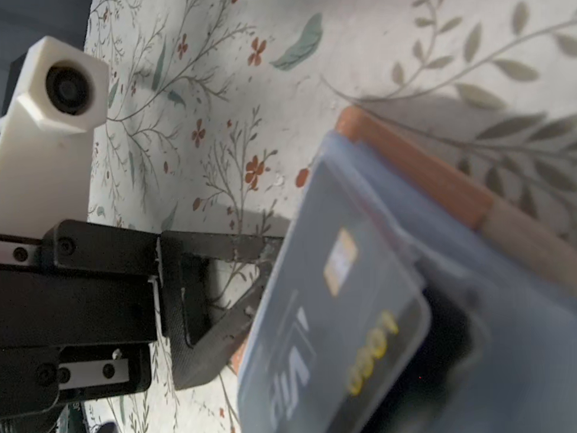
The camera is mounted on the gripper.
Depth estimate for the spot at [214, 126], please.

19.7 centimetres.

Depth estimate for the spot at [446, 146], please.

10.9 centimetres.

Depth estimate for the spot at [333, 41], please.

14.1 centimetres.

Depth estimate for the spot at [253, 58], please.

17.6 centimetres.

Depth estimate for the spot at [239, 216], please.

17.4 centimetres.

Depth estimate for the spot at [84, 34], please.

50.3 centimetres.

